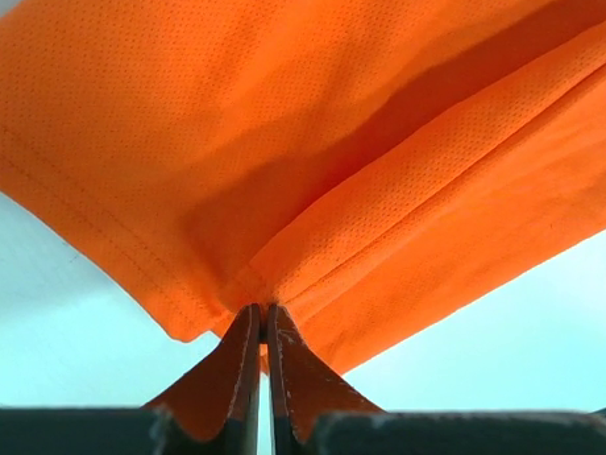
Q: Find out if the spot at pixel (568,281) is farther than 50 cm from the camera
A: No.
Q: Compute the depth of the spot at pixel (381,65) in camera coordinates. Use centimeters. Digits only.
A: 16.1
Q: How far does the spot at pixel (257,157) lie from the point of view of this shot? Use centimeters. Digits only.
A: 16.6
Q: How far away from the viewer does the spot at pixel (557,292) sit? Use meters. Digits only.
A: 0.264
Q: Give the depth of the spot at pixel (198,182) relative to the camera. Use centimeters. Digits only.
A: 16.3
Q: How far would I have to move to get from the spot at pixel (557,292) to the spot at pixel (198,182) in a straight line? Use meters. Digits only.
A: 0.195
